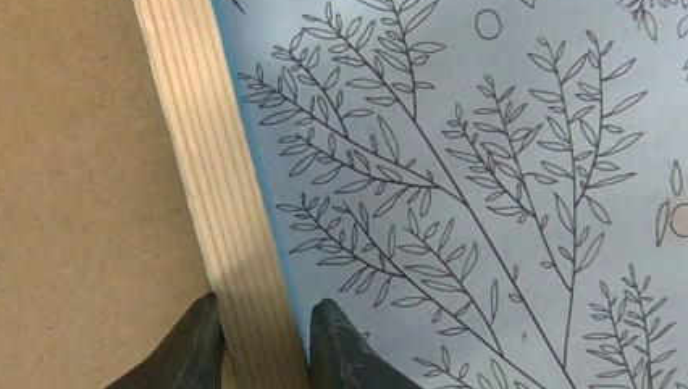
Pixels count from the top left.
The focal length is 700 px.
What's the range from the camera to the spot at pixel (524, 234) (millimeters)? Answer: 161mm
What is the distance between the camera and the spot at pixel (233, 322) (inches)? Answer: 5.6in
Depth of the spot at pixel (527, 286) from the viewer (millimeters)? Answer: 162mm
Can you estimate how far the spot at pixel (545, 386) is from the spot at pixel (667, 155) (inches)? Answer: 2.3in
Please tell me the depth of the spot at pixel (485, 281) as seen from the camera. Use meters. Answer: 0.162m
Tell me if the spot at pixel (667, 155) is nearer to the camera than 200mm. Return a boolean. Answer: True
